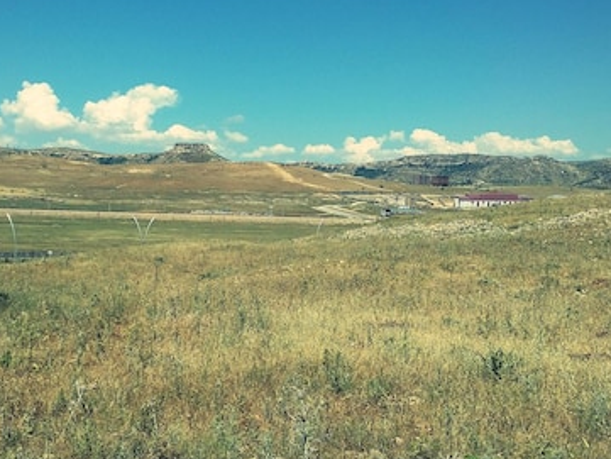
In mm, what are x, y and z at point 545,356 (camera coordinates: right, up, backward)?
(4951, -2640, -13247)

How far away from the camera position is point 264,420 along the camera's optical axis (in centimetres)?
945

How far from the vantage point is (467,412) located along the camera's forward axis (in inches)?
373

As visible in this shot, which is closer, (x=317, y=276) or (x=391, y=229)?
(x=317, y=276)

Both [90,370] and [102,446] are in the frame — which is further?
[90,370]

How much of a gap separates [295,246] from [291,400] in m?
35.6

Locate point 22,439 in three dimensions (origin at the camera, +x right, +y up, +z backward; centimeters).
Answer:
(-425, -316, -883)

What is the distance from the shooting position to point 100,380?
439 inches

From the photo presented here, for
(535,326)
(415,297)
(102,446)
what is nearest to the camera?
(102,446)

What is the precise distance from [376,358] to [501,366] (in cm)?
231

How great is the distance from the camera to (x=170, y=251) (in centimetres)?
3998

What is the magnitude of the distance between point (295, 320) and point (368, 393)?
6.70m

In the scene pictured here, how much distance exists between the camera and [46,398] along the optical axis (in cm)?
1014

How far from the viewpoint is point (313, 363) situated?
39.2ft

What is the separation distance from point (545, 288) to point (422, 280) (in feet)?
15.5

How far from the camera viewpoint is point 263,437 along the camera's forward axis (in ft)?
26.6

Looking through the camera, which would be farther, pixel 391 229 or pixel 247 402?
pixel 391 229

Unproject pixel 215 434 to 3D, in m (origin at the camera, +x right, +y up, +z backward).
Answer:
(-1.27, -2.89, -8.54)

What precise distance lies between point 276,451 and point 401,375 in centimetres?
381

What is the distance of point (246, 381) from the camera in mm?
10981

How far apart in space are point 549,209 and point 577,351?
137 feet

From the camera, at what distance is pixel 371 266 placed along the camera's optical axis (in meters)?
29.8

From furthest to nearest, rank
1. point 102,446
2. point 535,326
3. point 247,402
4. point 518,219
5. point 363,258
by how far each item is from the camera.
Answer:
point 518,219, point 363,258, point 535,326, point 247,402, point 102,446
